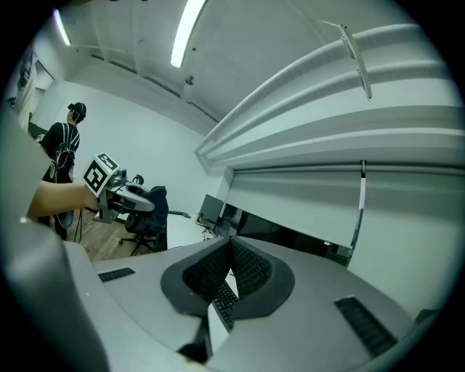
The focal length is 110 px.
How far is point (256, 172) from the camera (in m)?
1.53
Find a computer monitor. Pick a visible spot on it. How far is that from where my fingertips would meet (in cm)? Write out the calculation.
Where the fingertips would meet: pixel (224, 235), depth ≈ 10.7 cm
Computer monitor: pixel (212, 205), depth ≈ 143.3 cm
Forward = object depth - fingertip depth = 143.3 - 10.7 = 132.6 cm
Right of the fingertips ≈ -24.3 cm
Down from the fingertips ≈ 24.3 cm
Distance = √(forward² + right² + down²) = √(132.6² + (-24.3)² + 24.3²) = 137.0 cm
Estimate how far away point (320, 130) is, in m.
0.71
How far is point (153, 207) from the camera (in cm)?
23.6
